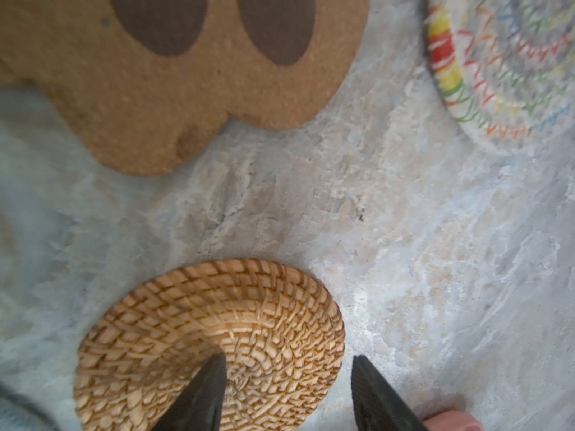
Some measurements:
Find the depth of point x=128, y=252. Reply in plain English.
Depth: 7.7 cm.

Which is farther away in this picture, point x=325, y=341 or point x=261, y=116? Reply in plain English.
Looks like point x=325, y=341.

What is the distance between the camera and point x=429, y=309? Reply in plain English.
Approximately 13.2 cm.

